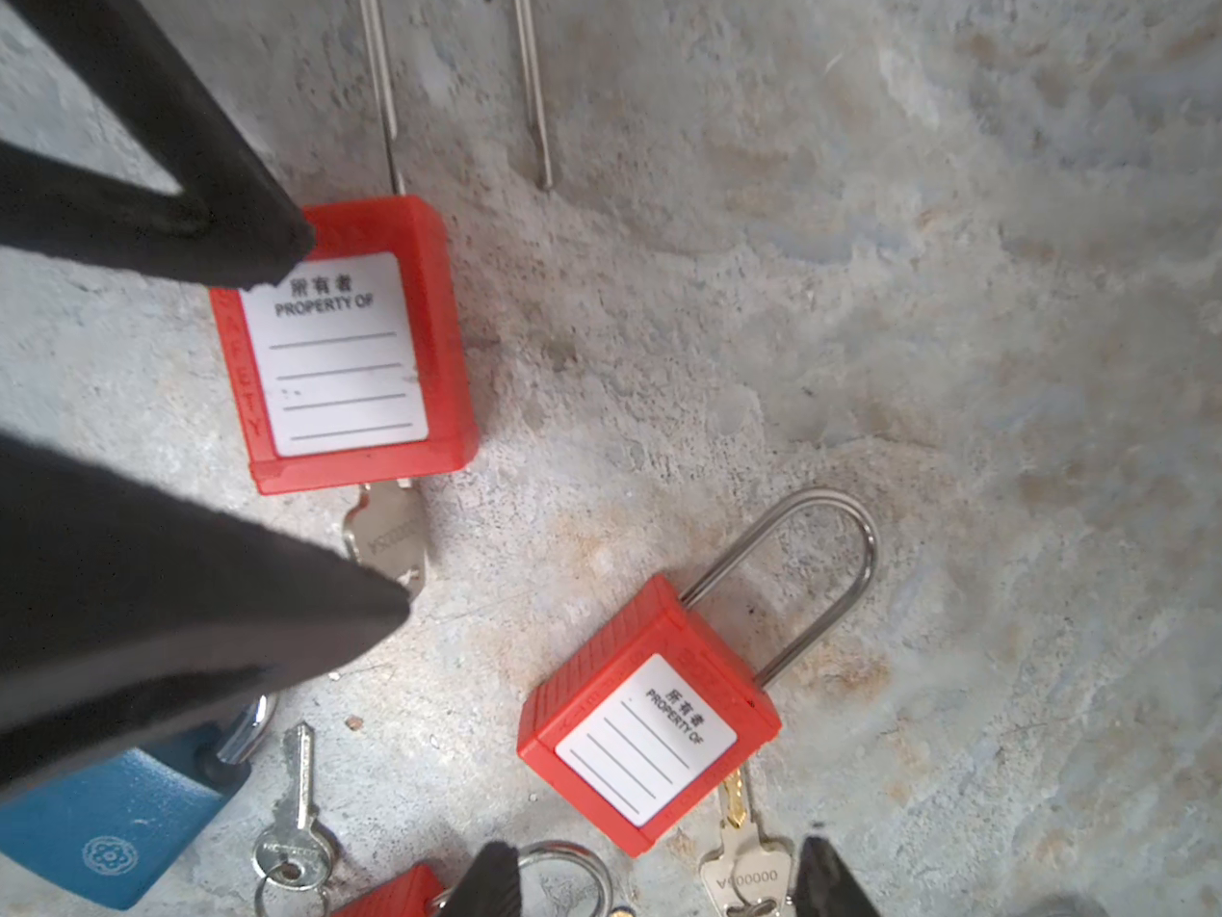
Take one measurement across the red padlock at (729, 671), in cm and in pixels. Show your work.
Real size ~ 4.0 cm
Edge pixels: (647, 585), (780, 725)
Size in the image = sqrt((780 - 647)**2 + (725 - 585)**2) = 193 px
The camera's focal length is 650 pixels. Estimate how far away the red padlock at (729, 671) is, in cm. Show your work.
Distance from the camera = focal length * real size / size in the image = 650 * 4.0 / 193 = 13.5 cm
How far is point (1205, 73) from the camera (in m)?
0.13
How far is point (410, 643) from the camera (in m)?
0.15
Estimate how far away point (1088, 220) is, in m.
0.14
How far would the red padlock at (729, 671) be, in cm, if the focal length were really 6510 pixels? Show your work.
Distance from the camera = focal length * real size / size in the image = 6510 * 4.0 / 193 = 134.9 cm
